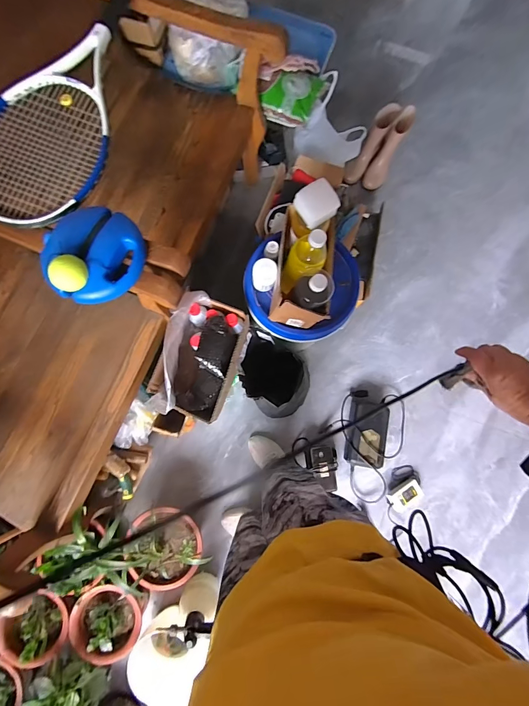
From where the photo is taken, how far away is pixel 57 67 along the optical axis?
0.74 metres

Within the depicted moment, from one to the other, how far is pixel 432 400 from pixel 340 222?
0.72 meters

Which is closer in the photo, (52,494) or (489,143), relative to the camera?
(52,494)

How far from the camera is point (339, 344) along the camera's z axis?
1.24 metres

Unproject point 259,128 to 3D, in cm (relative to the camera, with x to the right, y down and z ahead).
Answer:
(-1.4, -70.0, 105.5)

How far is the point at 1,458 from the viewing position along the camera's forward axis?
85.4 centimetres

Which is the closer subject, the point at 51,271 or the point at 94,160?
the point at 51,271

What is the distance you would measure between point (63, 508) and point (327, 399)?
2.774 ft

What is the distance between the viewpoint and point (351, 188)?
136.7cm

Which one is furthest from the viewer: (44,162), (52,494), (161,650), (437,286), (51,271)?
(437,286)

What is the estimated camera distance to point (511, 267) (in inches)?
52.93

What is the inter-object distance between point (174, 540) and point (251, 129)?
1.29m

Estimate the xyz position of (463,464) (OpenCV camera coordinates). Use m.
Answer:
(0.703, 0.395, 1.191)

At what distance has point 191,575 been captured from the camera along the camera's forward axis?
3.367ft

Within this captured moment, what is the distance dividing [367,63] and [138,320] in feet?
4.96

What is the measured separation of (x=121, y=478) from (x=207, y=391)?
1.417 feet

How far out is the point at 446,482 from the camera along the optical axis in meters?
1.19

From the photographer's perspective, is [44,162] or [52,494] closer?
[44,162]

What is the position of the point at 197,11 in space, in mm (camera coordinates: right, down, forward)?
(-162, -827, 817)

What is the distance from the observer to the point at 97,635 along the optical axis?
96.6 cm

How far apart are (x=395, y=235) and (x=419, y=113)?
1.908ft

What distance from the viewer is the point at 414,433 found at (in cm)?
121.7

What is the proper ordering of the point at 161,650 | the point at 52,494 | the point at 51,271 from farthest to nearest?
the point at 161,650
the point at 52,494
the point at 51,271
